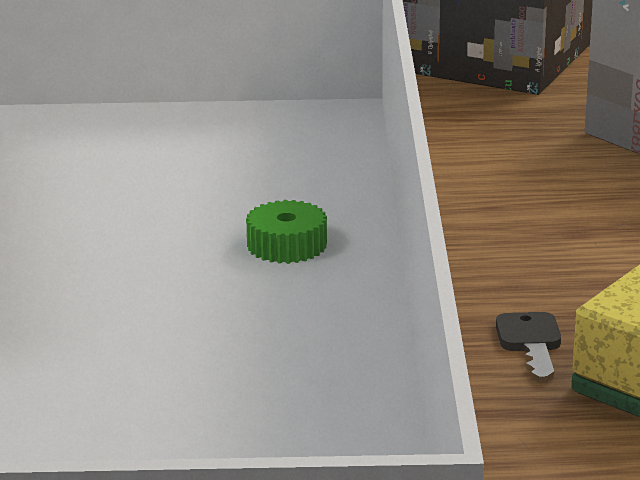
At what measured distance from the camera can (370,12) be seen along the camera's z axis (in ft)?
2.48

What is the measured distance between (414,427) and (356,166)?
19.7cm

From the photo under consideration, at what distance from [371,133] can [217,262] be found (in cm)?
13.3

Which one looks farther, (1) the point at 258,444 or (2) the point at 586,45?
(2) the point at 586,45

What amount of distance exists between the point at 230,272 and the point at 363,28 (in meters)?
0.18

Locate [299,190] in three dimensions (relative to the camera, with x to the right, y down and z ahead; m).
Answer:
(-0.008, -0.020, 0.690)

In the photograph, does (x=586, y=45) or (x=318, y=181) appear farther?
(x=586, y=45)

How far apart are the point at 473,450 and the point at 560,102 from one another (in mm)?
404

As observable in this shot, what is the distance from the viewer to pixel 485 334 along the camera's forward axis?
59.1 cm

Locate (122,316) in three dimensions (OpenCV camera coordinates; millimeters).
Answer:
(-69, 27, 600)

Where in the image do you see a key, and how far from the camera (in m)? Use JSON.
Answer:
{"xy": [531, 339], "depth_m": 0.581}

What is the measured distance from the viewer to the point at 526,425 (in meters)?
0.54

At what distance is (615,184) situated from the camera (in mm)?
698

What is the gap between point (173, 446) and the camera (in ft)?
1.73

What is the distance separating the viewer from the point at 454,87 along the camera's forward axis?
79.4 centimetres

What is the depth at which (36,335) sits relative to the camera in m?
0.59

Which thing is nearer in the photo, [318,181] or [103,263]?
[103,263]

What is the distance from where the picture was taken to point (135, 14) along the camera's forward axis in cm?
75.6
